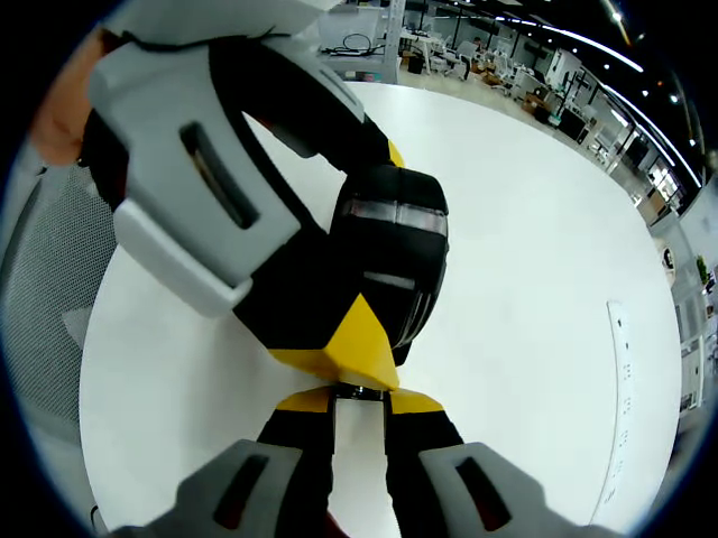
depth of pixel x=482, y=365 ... 13.2 centimeters
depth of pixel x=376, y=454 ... 10.6 centimeters
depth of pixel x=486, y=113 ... 33.8 centimeters
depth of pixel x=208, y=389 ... 11.4 centimeters
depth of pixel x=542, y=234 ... 19.2 centimeters
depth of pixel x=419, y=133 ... 25.4 centimeters
